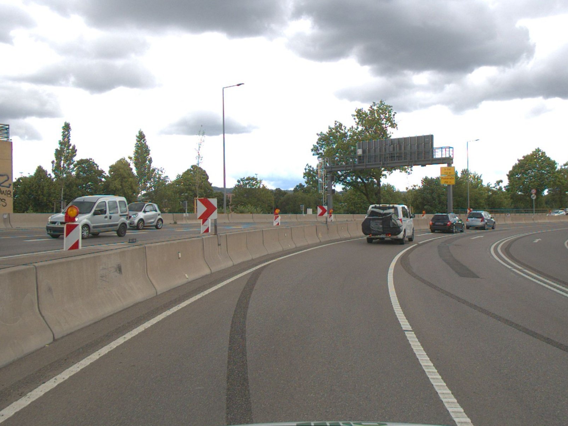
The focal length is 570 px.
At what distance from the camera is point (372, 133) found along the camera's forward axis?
245 ft

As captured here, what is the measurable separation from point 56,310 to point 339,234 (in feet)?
81.6

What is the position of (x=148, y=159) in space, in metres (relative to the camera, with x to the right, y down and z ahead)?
(-10.22, -3.82, 43.77)

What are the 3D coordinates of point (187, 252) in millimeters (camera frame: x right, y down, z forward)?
(-2017, 801, 12183)

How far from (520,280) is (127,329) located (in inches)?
405

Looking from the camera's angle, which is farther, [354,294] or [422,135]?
[422,135]

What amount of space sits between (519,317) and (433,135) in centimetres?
5052

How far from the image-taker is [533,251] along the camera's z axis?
2555 cm

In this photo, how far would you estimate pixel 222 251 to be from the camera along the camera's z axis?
14.9 m

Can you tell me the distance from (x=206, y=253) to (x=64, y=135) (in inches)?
1096

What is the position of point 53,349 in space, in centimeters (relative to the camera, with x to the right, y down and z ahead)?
(-247, 140, 627)

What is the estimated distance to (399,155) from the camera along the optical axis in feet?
194

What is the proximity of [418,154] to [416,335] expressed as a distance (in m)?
52.7

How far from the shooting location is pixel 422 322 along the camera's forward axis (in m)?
8.22

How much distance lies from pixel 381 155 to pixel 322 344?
182ft

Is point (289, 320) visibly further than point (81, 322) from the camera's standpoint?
Yes

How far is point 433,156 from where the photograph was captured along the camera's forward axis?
57127 millimetres

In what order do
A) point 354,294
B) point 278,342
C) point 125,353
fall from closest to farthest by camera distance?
point 125,353 → point 278,342 → point 354,294

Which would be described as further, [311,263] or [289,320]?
[311,263]

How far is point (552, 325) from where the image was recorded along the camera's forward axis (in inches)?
324

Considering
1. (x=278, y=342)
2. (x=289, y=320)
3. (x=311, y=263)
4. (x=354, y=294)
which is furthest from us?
(x=311, y=263)

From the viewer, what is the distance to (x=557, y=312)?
938cm

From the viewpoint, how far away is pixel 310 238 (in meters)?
25.8
